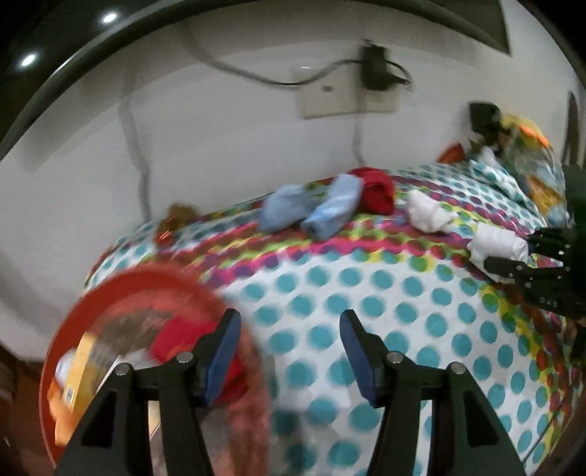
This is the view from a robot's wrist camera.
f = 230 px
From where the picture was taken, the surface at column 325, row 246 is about 0.262 m away.
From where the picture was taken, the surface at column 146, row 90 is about 0.205 m away.
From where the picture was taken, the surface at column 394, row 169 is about 0.370 m away.
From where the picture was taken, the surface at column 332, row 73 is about 0.245 m away.
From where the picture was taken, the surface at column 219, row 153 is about 0.304 m away.
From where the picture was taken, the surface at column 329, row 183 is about 0.358 m away.
